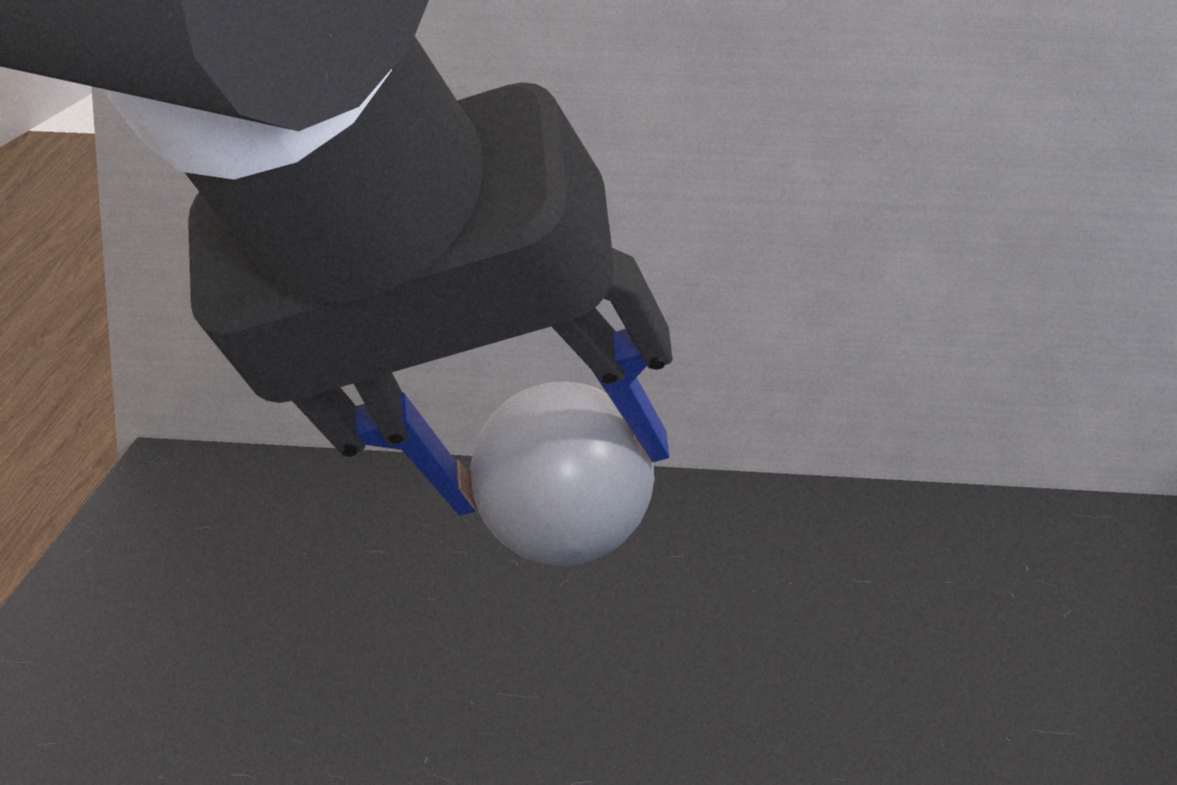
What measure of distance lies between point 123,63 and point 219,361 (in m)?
1.083

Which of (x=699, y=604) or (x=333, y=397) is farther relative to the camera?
(x=699, y=604)

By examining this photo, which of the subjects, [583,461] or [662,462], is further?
[662,462]

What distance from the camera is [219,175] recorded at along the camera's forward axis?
974mm

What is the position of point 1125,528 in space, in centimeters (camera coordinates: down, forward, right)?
(6.7, 186.9, 26.6)

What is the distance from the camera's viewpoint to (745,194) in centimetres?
189.2

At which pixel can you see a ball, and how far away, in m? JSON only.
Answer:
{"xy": [560, 474], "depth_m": 1.138}

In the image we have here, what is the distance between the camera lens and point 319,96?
0.920m

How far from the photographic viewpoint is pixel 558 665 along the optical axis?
1.737 metres

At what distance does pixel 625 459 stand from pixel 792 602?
660mm

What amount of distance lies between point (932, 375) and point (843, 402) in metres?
0.048

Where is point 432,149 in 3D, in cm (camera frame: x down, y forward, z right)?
(-6.5, 100.4, -4.1)

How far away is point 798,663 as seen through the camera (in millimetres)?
1734

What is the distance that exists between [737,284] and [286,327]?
882 millimetres

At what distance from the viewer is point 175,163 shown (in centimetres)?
97.7

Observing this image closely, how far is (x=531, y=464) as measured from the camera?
3.740ft

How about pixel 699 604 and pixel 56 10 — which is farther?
pixel 699 604

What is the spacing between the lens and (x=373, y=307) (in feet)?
3.410
